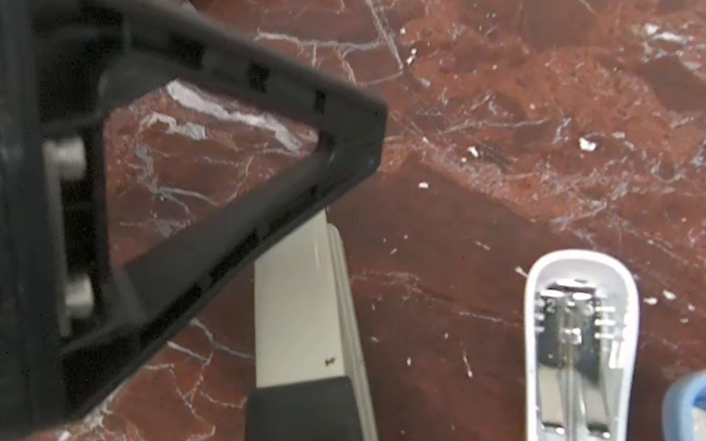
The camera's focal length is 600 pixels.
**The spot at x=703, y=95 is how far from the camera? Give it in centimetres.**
26.4 cm or so.

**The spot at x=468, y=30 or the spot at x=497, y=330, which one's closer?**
Going with the spot at x=497, y=330.

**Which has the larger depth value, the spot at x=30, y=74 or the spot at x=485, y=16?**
That would be the spot at x=485, y=16.

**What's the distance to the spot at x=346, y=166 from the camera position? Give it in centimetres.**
Maybe 12.2 cm.

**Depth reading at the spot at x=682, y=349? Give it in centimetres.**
The depth is 20.5 cm.

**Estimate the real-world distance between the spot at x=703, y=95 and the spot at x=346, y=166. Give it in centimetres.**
Around 20.1 cm.

